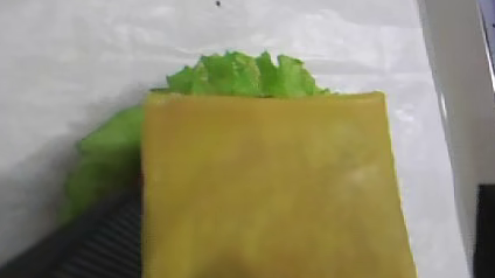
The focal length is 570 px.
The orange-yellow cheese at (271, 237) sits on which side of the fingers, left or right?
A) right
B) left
B

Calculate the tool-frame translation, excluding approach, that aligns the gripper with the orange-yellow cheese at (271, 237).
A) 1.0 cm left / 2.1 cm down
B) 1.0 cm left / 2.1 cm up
A

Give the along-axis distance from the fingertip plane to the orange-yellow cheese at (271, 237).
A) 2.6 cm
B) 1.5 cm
A

